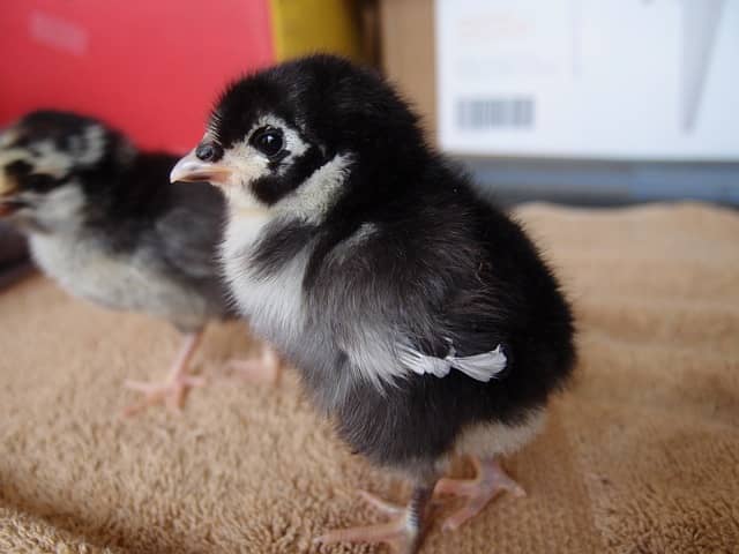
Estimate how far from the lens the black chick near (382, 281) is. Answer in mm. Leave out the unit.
141
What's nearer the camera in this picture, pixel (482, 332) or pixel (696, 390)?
pixel (482, 332)
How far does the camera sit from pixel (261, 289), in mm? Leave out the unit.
152
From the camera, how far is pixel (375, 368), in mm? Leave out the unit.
142
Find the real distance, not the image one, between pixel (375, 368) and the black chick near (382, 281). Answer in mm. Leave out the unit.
15
